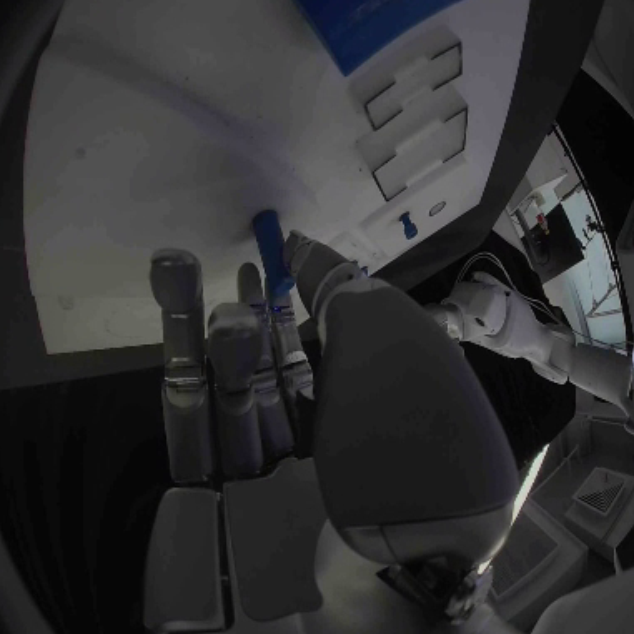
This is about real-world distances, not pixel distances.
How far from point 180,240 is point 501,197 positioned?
0.447 m

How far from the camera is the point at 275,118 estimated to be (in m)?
0.087

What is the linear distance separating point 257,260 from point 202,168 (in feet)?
0.281

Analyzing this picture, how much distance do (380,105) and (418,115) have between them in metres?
0.025

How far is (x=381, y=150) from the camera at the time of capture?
109 millimetres

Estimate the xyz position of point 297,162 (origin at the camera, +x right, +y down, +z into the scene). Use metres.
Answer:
(-0.012, -0.069, 0.114)

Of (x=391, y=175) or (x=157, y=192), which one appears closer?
(x=157, y=192)

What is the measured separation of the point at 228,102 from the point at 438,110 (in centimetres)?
10.2

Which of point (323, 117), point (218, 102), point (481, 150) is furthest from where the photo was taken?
point (481, 150)

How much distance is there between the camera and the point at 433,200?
0.664 feet

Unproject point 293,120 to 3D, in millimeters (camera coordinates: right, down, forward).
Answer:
(-12, -74, 91)

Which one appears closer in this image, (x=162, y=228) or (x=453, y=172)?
(x=162, y=228)

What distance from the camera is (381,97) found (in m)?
0.081

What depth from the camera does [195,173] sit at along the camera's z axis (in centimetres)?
8.0

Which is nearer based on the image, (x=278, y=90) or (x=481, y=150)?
(x=278, y=90)

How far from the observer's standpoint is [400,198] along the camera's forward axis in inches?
7.06

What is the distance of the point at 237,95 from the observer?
71mm

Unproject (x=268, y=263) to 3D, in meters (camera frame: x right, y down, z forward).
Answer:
(-0.026, -0.023, 0.119)

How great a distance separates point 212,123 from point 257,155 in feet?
0.085

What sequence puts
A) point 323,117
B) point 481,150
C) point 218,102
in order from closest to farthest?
1. point 218,102
2. point 323,117
3. point 481,150

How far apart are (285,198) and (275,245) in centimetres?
2.3

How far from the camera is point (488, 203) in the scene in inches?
11.26

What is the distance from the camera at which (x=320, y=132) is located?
0.103 meters
